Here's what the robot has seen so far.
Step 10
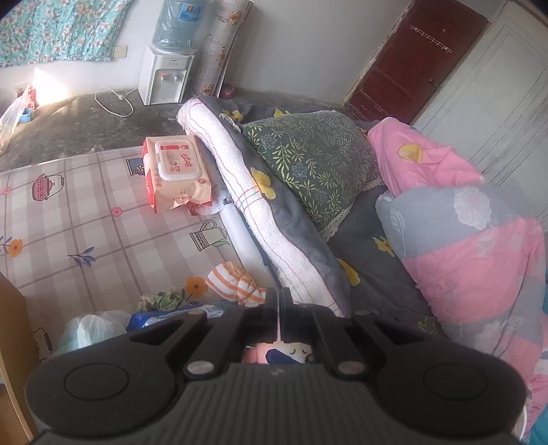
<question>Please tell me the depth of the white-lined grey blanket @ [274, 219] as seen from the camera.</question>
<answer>about 41.5 centimeters</answer>
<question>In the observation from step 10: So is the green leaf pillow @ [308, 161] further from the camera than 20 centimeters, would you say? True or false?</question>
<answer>true</answer>
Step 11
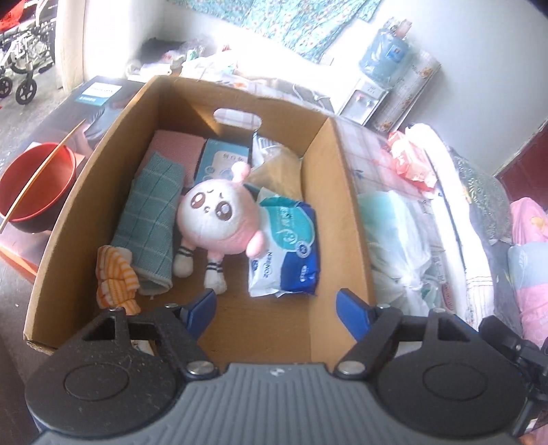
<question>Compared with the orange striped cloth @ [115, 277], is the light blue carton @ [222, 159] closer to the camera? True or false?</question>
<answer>false</answer>
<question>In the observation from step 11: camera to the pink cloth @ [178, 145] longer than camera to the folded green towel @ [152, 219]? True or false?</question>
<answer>true</answer>
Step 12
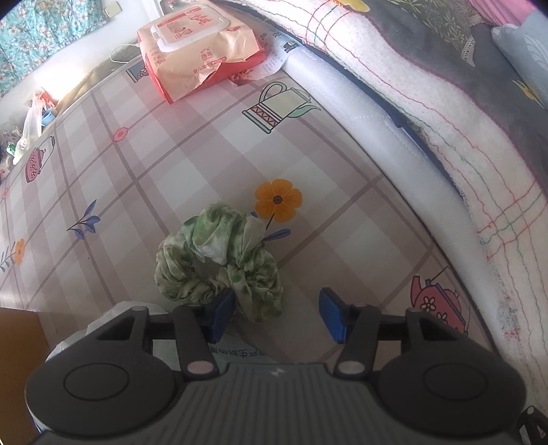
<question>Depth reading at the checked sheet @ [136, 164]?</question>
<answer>about 21.7 centimeters</answer>
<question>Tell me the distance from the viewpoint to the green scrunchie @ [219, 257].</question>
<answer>about 14.5 centimeters</answer>
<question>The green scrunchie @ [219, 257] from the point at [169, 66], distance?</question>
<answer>about 19.1 centimeters</answer>
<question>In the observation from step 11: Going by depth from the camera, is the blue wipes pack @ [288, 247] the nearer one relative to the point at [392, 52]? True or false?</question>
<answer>true</answer>
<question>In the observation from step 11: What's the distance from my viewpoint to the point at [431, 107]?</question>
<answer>about 171.0 centimeters</answer>
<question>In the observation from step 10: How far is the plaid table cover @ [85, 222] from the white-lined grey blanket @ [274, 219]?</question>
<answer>about 32.6 centimeters</answer>
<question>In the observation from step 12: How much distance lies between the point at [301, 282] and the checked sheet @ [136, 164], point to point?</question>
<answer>about 18.9 centimeters</answer>
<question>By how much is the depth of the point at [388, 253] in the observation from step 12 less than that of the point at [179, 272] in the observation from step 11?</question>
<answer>9.0 centimeters</answer>
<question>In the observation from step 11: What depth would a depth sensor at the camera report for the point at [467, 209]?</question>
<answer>about 51.2 centimeters</answer>
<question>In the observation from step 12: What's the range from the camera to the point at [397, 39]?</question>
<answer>about 14.7 centimeters</answer>
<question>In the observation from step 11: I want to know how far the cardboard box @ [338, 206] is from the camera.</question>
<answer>about 30.5 centimeters</answer>
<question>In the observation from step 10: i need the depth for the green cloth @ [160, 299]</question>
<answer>about 30.5 centimeters</answer>
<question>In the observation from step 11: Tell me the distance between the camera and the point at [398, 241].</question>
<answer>about 30.7 centimeters</answer>
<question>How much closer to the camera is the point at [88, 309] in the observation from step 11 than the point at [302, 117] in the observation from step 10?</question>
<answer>41.9 centimeters</answer>
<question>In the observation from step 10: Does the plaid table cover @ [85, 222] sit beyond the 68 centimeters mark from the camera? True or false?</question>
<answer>false</answer>
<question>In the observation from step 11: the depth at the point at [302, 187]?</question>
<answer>about 41.7 centimeters</answer>
